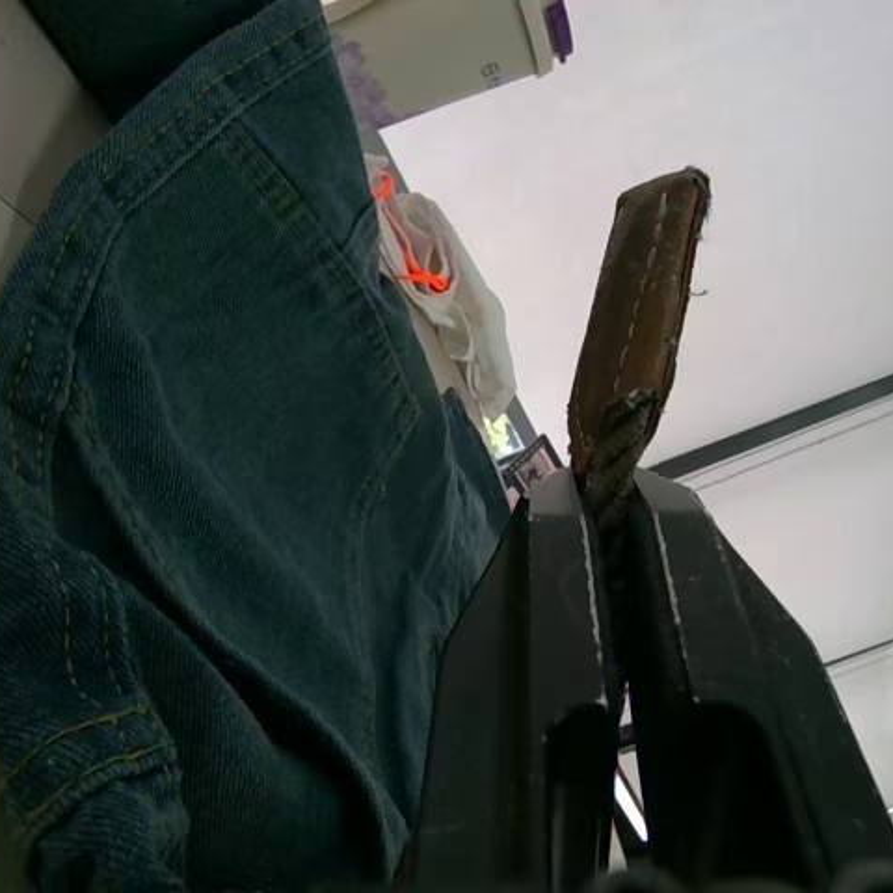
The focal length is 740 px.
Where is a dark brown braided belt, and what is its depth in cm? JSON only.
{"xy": [639, 298], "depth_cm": 9.1}
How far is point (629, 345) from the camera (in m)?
0.089
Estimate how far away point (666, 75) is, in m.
0.888
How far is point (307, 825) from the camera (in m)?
0.154
